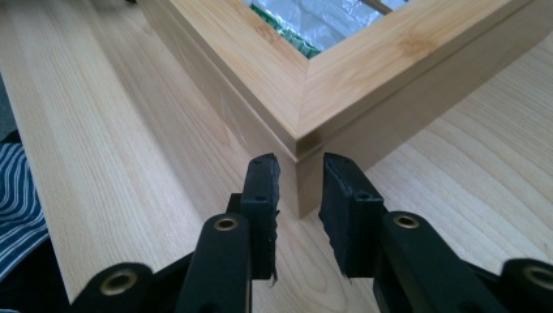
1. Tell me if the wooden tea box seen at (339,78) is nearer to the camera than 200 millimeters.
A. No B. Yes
B
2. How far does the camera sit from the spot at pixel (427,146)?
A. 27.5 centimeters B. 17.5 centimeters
B
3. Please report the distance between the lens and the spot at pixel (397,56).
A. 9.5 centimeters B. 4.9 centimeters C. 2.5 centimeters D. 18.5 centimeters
A
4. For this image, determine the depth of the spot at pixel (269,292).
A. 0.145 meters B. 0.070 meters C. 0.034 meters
A
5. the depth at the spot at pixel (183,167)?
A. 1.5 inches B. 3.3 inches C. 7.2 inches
C
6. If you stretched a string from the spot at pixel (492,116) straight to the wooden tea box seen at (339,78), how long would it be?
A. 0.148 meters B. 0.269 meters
A
